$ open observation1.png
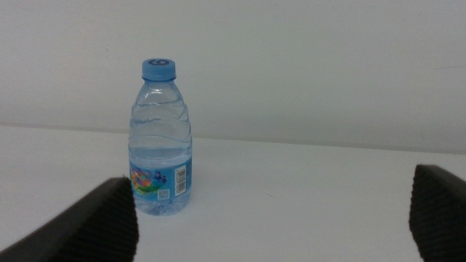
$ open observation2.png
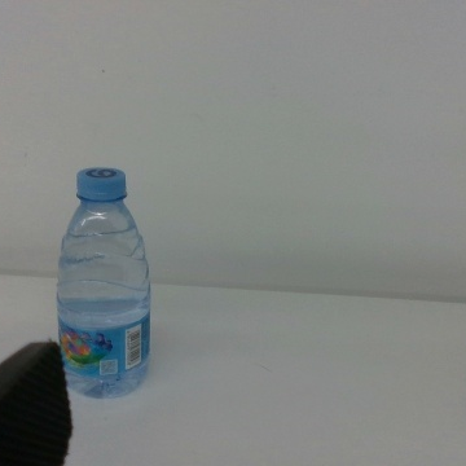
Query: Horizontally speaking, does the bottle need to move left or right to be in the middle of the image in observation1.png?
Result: right
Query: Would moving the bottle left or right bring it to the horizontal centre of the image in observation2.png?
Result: right
